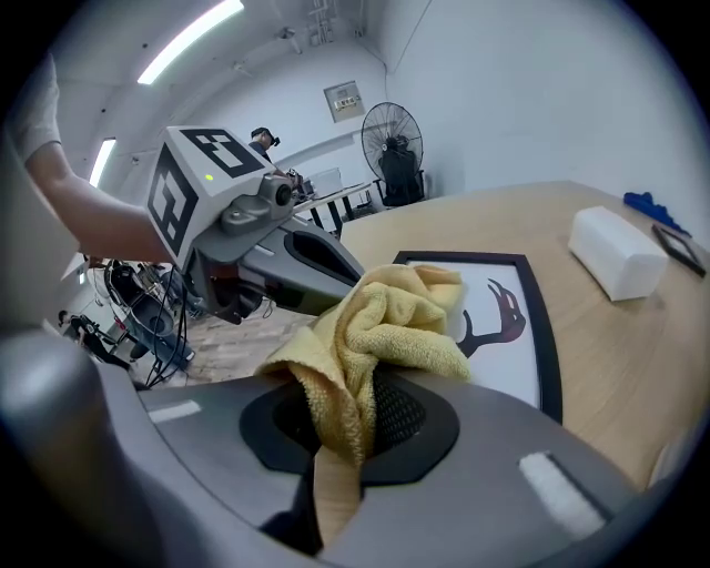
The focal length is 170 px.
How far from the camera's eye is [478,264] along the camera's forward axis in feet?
0.516

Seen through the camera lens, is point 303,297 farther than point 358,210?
No

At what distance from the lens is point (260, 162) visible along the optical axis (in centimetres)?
11.0

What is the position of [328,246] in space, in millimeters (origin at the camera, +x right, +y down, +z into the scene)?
(-25, -28, 147)

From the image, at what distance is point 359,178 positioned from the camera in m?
2.309

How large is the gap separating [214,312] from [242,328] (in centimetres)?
183.8

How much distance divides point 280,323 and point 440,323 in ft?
5.055

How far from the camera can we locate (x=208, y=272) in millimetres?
84

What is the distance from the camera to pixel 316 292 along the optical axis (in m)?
0.105

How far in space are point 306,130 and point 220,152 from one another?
8.933 feet

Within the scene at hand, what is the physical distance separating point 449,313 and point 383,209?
2630 mm

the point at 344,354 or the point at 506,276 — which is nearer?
the point at 344,354

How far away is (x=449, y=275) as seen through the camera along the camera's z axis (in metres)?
0.133

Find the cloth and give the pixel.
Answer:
[383, 322]

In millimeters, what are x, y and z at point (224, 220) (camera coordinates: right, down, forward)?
(-80, -35, 83)

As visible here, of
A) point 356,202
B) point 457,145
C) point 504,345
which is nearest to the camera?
point 504,345

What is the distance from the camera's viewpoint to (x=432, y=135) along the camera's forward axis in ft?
4.283

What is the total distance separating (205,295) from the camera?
3.52 inches
